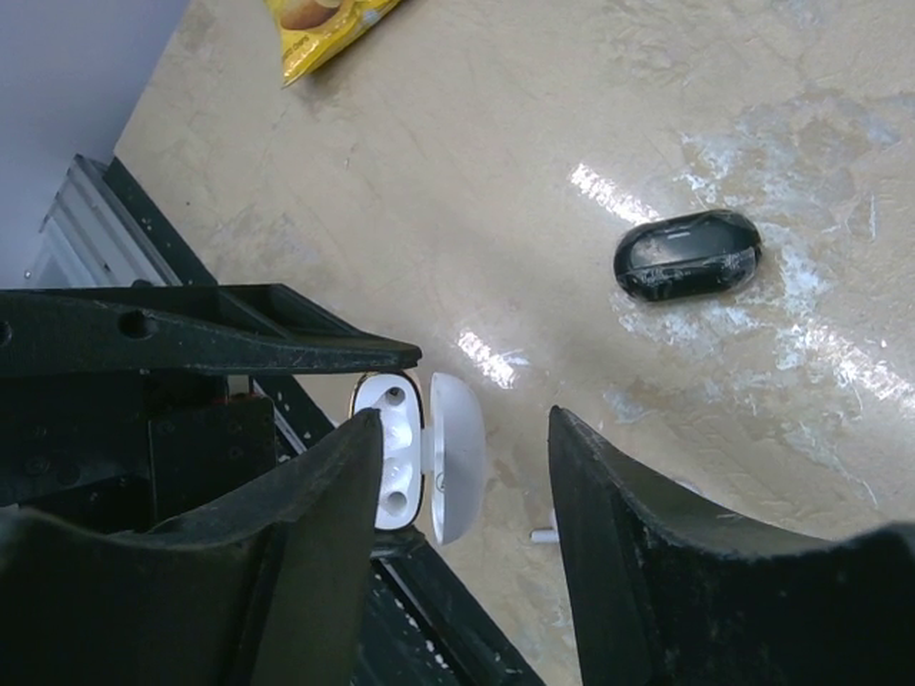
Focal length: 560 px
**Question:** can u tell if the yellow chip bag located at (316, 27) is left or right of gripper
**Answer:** left

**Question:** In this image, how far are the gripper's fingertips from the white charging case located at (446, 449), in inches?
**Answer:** ~0.7 inches

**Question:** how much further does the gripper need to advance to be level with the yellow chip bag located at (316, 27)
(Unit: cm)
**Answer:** ~34.9 centimeters

